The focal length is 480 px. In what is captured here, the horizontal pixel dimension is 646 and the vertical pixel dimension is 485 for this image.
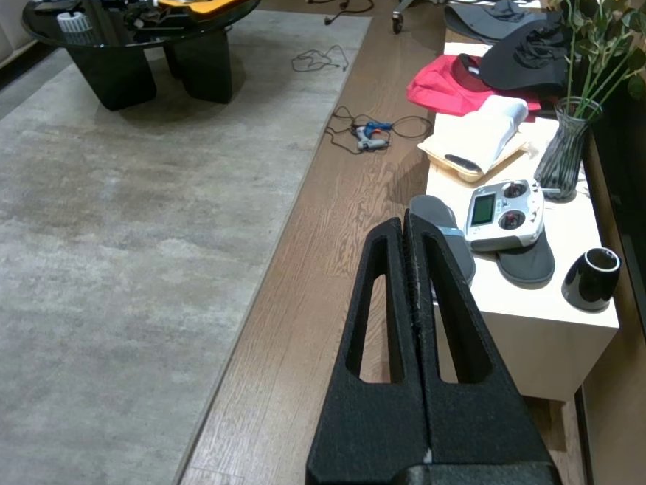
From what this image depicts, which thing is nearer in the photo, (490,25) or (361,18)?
(490,25)

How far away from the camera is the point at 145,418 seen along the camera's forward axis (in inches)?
46.76

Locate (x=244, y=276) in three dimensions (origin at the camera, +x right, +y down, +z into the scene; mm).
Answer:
(-242, 102, 1480)

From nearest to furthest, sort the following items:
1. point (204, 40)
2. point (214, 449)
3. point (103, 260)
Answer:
point (214, 449) < point (103, 260) < point (204, 40)

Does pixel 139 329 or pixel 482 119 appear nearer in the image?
pixel 482 119

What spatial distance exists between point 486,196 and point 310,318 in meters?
0.617

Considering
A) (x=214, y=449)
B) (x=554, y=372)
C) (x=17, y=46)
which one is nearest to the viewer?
(x=554, y=372)

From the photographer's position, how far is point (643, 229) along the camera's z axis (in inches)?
36.73

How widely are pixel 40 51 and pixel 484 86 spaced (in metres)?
2.397

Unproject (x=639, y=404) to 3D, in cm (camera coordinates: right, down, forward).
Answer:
(58.8, 30.1, 82.6)

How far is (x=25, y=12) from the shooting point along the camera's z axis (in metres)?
1.916

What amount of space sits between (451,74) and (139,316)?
1166mm

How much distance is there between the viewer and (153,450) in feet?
3.702

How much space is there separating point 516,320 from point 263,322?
0.731 metres

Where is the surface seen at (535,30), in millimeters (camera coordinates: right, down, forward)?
(638, -642, 1388)

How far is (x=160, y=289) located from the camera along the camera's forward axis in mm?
1469

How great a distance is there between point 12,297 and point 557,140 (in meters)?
1.574

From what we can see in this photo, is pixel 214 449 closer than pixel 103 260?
Yes

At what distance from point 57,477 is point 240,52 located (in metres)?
2.099

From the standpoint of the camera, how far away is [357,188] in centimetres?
174.0

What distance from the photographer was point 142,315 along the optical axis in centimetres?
140.3

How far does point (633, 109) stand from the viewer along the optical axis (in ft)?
3.508

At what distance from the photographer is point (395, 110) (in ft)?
6.876
